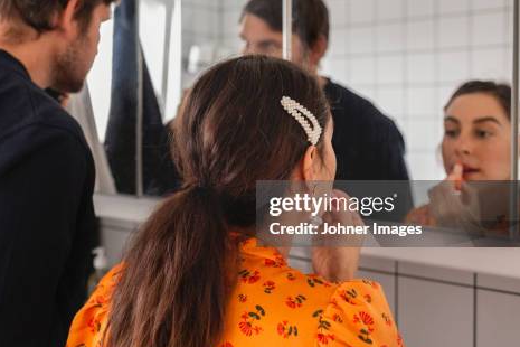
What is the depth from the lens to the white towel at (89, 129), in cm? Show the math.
Edge pixels: (76, 93), (103, 194)
Actual span parallel to the image plane: about 21.9 cm
Span in pixels = sqrt((103 - 76)^2 + (194 - 93)^2) = 105 px
Focal length: about 660 px
Distance = focal length * actual span / span in pixels = 660 * 21.9 / 105 = 137.7 cm
